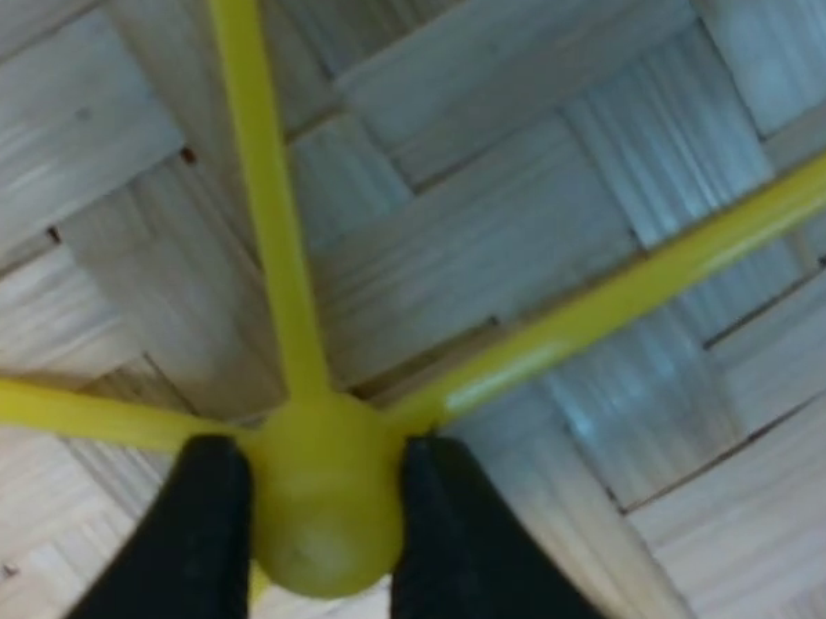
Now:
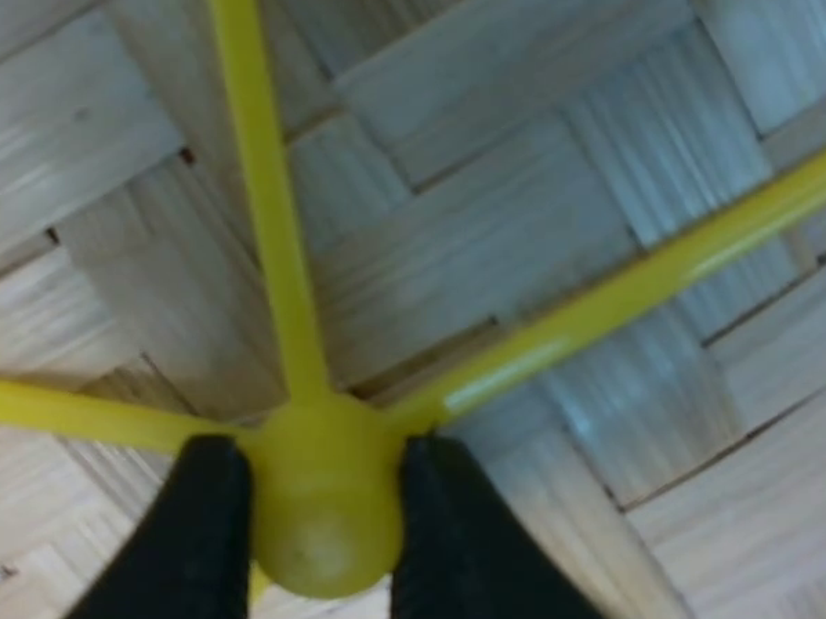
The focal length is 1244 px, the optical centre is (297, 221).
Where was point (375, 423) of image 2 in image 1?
moved
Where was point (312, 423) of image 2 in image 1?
moved
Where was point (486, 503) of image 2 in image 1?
on the gripper
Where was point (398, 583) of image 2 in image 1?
on the gripper
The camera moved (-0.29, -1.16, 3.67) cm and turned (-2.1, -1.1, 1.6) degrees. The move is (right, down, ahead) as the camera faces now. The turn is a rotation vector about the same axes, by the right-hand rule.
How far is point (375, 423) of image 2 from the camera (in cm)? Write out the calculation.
Same point in image 1: it moved, so can't triangulate
Depth by eye ≈ 11.8 cm
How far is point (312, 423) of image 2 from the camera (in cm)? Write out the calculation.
Same point in image 1: it moved, so can't triangulate
Depth by eye ≈ 11.6 cm
